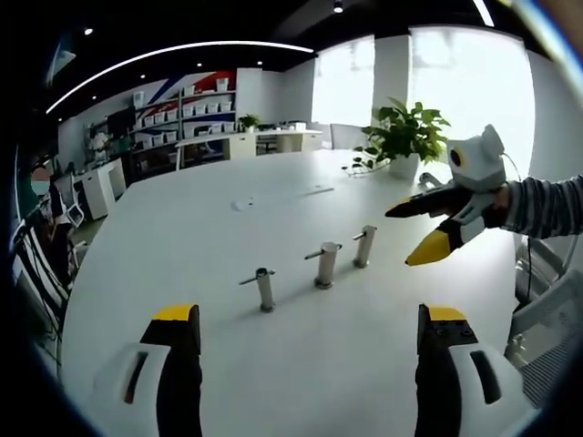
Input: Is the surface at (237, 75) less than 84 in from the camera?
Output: No
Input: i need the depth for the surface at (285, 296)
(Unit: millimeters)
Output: Roughly 235 mm
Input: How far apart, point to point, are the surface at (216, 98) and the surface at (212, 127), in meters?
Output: Roughly 0.815 m
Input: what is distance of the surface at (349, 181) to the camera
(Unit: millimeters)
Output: Roughly 658 mm
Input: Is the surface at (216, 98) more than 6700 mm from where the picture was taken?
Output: No
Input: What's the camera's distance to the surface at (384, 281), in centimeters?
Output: Roughly 25.9 cm
